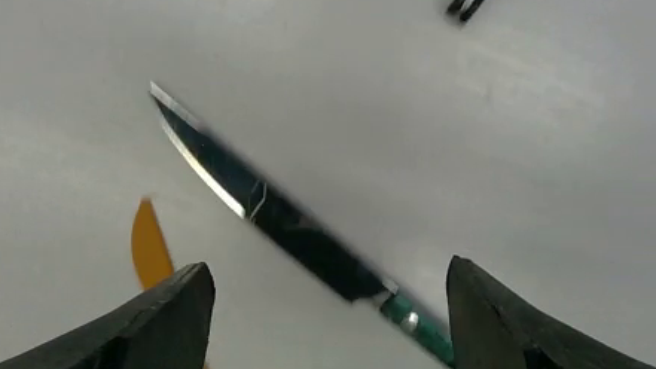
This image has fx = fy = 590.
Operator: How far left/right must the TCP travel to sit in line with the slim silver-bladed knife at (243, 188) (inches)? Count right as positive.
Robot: -1.4
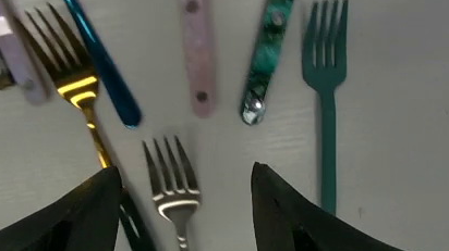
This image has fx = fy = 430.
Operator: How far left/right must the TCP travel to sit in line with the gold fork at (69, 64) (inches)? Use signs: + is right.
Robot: -2.5
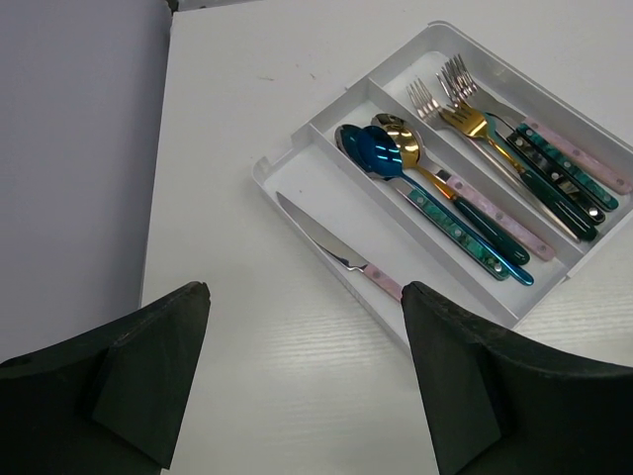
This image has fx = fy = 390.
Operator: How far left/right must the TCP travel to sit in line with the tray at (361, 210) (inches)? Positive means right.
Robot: 1.9
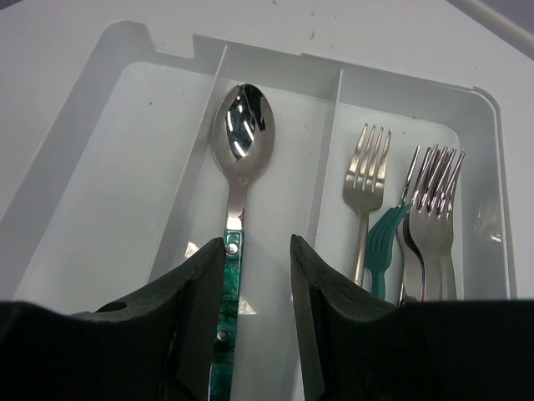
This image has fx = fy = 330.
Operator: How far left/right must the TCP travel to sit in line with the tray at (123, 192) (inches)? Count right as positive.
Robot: -3.4
